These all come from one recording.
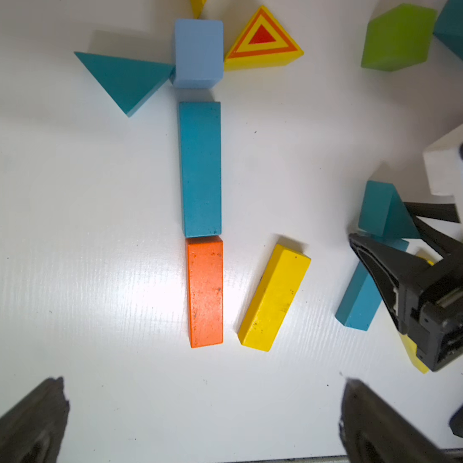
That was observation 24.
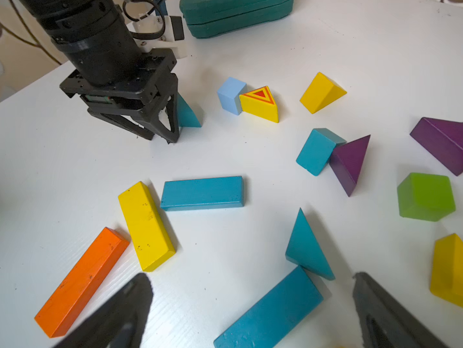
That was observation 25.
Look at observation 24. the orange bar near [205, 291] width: 0.030 meters
